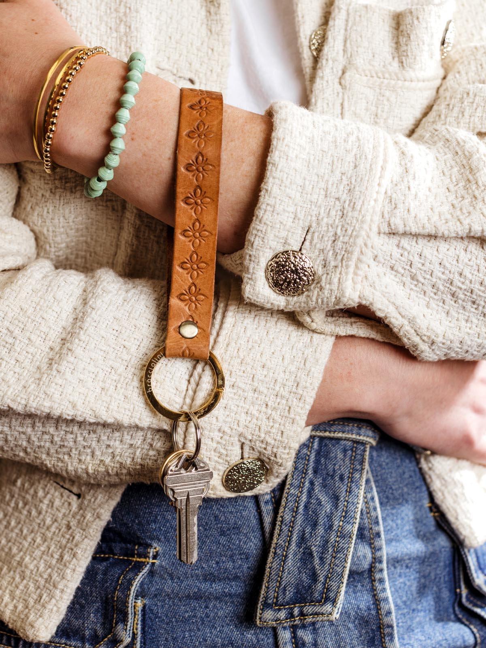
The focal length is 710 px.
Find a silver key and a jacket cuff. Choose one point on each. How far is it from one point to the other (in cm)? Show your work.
Silver key: at (186, 501), depth ≈ 35.7 cm
Jacket cuff: at (314, 208), depth ≈ 34.2 cm
Gap across the image ≈ 15.8 cm
Depth gap = 35.7 - 34.2 = 1.5 cm
Distance = sqrt(gap across the image^2 + depth gap^2) = sqrt(15.8^2 + 1.5^2) = 15.9 cm
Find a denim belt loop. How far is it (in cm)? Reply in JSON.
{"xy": [316, 526], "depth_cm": 41.5}
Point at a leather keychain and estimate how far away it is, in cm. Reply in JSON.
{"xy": [192, 299], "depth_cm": 35.6}
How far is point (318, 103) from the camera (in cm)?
41.7
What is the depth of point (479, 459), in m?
0.457
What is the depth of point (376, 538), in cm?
42.8
